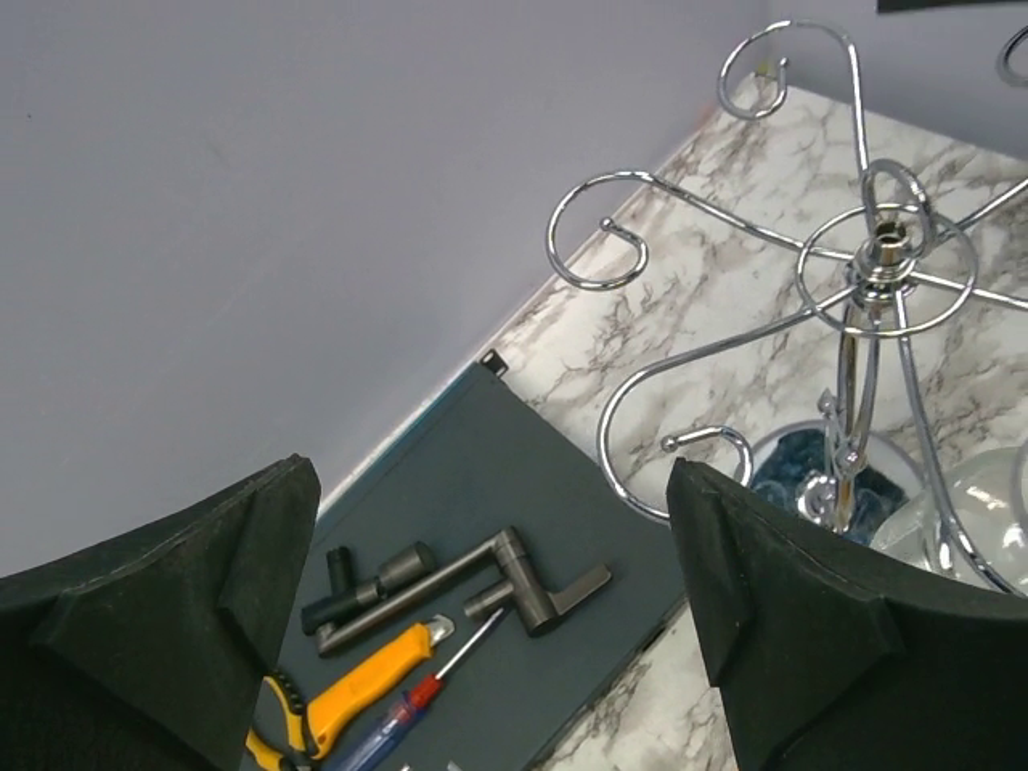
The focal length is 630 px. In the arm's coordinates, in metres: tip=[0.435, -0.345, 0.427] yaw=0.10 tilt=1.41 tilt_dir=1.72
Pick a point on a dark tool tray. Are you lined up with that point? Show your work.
Dark tool tray: pixel (479, 466)
Spot straight below the gripper: (679, 671)
Error right in the image ≈ -0.150 m
Error up in the image ≈ 0.171 m
Image right, in the arm's axes = (cos(yaw), sin(yaw)) = (cos(0.10), sin(0.10)) = (0.995, 0.100)
Image up, in the arm's axes = (-sin(yaw), cos(yaw)) = (-0.100, 0.995)
Move = error right × image right + error up × image up = -0.150 × (0.995, 0.100) + 0.171 × (-0.100, 0.995) = (-0.166, 0.155) m
Goal = tip + move = (0.435, -0.345) + (-0.166, 0.155) = (0.269, -0.190) m
Distance to move = √((-0.166)² + 0.155²) = 0.227 m
Lined up (within 0.02 m)? 0.227 ≥ 0.02, so no
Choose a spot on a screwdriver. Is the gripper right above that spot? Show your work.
Screwdriver: pixel (405, 713)
Spot straight below the gripper: (679, 671)
Error right in the image ≈ -0.201 m
Error up in the image ≈ -0.028 m
Image right, in the arm's axes = (cos(yaw), sin(yaw)) = (cos(0.10), sin(0.10)) = (0.995, 0.100)
Image up, in the arm's axes = (-sin(yaw), cos(yaw)) = (-0.100, 0.995)
Move = error right × image right + error up × image up = -0.201 × (0.995, 0.100) + (-0.028) × (-0.100, 0.995) = (-0.197, -0.048) m
Goal = tip + move = (0.435, -0.345) + (-0.197, -0.048) = (0.238, -0.393) m
Distance to move = √((-0.197)² + (-0.048)²) = 0.203 m
Lined up (within 0.02 m)? 0.203 ≥ 0.02, so no
